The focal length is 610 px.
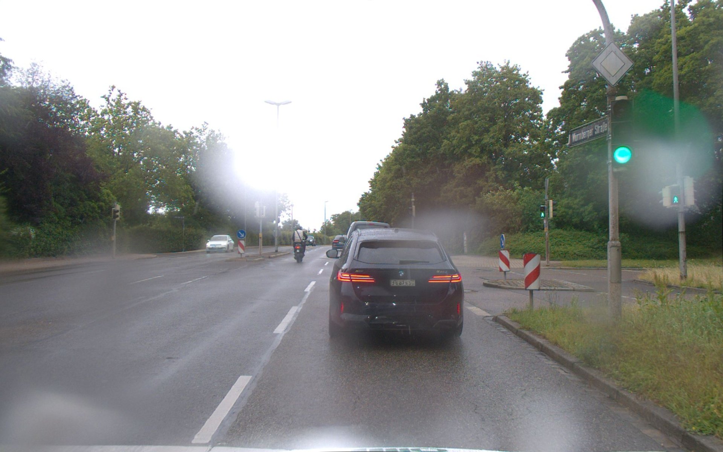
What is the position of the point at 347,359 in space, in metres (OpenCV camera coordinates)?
(-0.24, 1.60, 7.44)

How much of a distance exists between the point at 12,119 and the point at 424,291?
81.7 ft

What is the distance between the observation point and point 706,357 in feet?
17.3

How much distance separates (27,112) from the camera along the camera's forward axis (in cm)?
2581

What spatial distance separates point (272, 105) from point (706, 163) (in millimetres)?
27823

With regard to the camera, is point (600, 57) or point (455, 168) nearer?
point (600, 57)

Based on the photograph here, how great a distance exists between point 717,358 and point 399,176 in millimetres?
60775

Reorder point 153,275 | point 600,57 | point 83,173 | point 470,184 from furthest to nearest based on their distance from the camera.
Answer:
point 470,184 > point 83,173 > point 153,275 > point 600,57

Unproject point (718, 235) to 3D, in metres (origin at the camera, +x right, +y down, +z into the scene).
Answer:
(21.52, 0.75, 37.30)

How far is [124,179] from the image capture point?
52730mm

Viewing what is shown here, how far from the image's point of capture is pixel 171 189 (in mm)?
61175

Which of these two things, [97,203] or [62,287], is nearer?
[62,287]

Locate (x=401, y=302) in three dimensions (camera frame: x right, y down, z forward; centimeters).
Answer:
(42, 94, 748)

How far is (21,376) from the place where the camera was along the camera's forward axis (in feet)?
23.5

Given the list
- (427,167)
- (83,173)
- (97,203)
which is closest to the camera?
(83,173)

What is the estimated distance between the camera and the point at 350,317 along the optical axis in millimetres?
7519

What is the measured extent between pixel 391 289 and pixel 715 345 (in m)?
3.50

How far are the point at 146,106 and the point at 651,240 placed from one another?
46594 millimetres

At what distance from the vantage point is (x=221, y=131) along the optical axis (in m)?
72.9

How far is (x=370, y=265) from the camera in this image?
7.56 m

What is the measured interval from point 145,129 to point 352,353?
2236 inches

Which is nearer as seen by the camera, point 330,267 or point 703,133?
point 330,267

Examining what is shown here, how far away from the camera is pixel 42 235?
92.8ft
